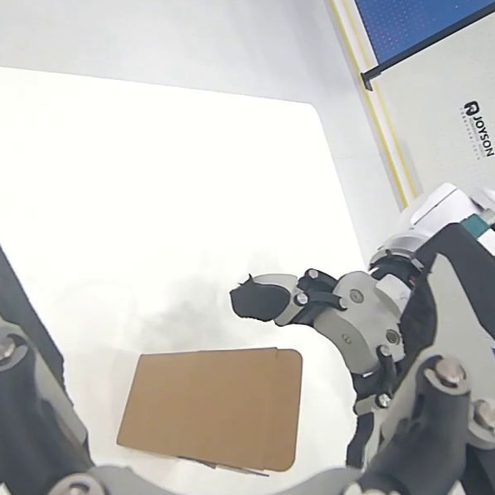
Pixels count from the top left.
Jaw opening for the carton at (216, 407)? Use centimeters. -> 7.6 centimeters
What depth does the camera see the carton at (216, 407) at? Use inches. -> 11.0 inches
